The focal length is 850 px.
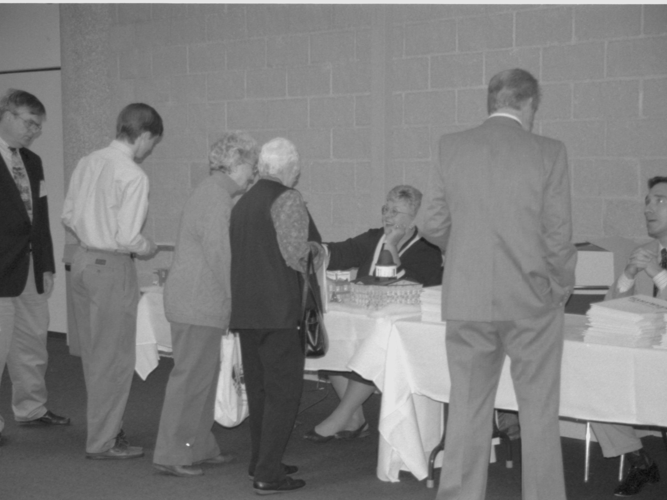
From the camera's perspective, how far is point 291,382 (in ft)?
9.27

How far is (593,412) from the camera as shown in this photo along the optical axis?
8.39 ft

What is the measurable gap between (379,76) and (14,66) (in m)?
3.05

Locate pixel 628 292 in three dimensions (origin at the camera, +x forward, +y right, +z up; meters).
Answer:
(3.03, 1.06, -0.15)

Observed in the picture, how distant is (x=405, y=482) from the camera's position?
3.08m

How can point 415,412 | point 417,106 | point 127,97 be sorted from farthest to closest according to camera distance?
point 127,97 > point 417,106 > point 415,412

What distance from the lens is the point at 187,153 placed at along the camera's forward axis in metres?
5.50

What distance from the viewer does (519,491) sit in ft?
9.87

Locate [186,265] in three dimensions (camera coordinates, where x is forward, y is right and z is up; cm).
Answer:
(296, -51, -5)

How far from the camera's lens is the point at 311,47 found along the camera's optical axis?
487 centimetres

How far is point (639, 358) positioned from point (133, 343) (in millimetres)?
1899

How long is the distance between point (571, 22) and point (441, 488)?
2422 millimetres

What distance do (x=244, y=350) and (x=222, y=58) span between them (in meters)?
2.84

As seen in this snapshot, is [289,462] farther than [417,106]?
No

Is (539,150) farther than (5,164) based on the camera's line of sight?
No

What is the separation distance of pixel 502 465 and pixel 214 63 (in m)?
3.16

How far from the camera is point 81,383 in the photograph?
190 inches

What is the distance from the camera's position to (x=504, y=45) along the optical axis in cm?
418

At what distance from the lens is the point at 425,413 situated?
121 inches

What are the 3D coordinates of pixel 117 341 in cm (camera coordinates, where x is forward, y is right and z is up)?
(326, -83, -35)

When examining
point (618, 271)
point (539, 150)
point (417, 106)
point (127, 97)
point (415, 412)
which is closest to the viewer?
point (539, 150)

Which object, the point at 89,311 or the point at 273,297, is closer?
the point at 273,297

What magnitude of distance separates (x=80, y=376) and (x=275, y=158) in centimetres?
278
